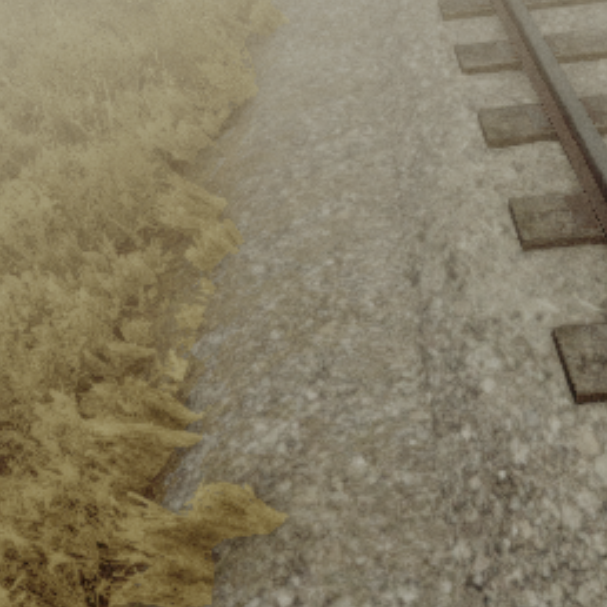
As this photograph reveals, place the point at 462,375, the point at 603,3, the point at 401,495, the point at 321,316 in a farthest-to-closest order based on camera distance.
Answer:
1. the point at 603,3
2. the point at 321,316
3. the point at 462,375
4. the point at 401,495

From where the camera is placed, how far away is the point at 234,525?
2.82 m

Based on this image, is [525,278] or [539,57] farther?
[539,57]

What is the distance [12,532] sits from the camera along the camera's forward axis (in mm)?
3003

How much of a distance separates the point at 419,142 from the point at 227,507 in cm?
294

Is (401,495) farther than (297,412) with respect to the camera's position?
No

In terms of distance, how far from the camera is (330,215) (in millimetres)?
4513

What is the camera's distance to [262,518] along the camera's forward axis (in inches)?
112

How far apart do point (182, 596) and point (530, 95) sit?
385cm

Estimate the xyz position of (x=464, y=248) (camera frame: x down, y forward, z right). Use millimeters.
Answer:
(-273, 3868, 837)

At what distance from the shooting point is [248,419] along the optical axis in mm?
3391

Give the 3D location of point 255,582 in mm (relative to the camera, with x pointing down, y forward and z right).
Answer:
(1035, 2720, -174)

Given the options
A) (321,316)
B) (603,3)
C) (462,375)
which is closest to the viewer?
(462,375)

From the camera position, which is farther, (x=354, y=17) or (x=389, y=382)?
(x=354, y=17)

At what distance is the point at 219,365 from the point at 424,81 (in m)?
2.79

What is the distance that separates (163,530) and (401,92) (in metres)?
3.74

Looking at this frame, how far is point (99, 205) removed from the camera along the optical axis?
530cm

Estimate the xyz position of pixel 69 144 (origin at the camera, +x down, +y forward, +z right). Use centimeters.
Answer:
(-124, 624, -185)

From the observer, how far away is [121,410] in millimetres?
3856

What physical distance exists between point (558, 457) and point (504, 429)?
0.25 metres

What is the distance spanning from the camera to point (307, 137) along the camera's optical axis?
5.30 meters

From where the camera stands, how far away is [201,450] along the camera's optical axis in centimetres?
341

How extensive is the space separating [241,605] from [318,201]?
264 cm
